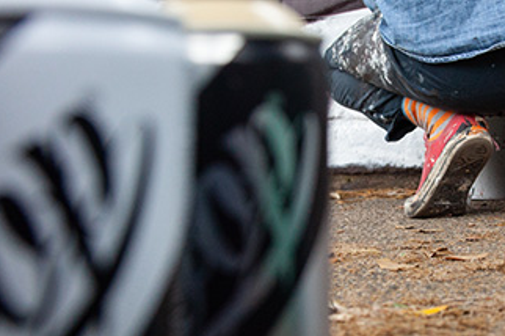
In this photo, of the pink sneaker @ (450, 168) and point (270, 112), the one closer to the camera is point (270, 112).
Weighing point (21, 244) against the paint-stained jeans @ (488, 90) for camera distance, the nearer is point (21, 244).
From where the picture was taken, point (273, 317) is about 69.1 cm away.
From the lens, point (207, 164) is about 67.7 cm away.
